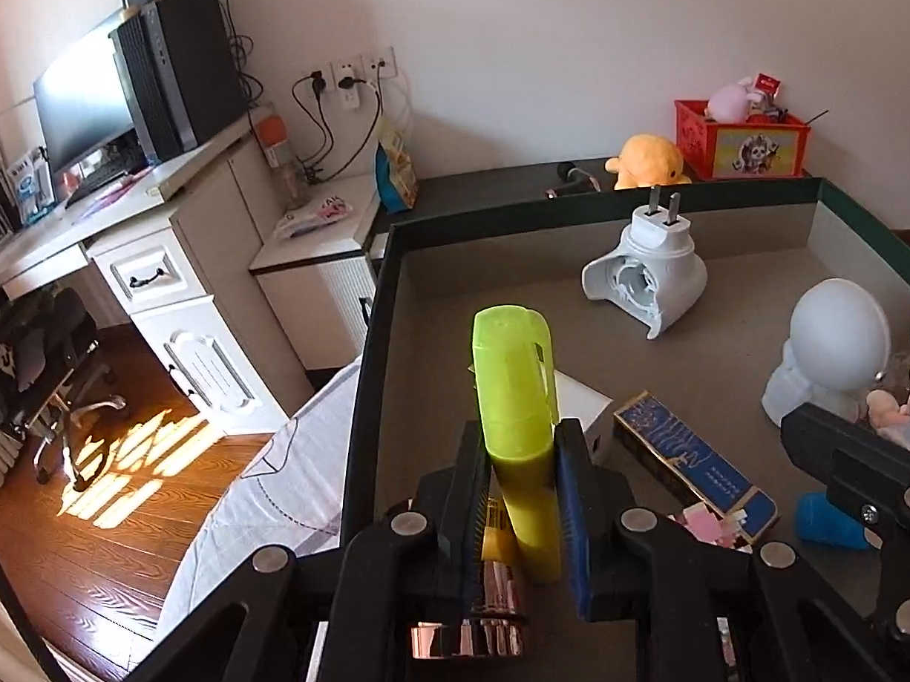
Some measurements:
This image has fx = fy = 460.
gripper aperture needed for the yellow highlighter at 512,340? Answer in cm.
1.5 cm

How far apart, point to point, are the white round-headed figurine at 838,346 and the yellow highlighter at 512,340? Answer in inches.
5.1 in

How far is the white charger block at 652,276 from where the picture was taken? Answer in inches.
8.5 in

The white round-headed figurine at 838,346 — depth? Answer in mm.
141 mm

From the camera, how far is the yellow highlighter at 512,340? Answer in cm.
9.9 cm

